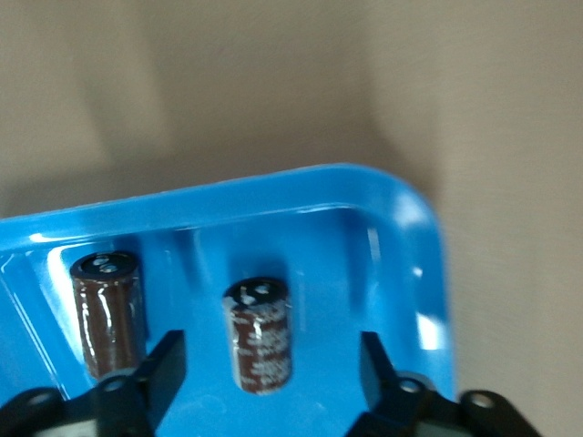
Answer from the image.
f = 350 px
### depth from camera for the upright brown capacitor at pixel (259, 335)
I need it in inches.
I'd say 6.2 in.

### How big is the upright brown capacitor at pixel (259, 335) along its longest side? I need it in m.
0.054 m, roughly.

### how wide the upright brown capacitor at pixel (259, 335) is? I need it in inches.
Close to 1.1 in.

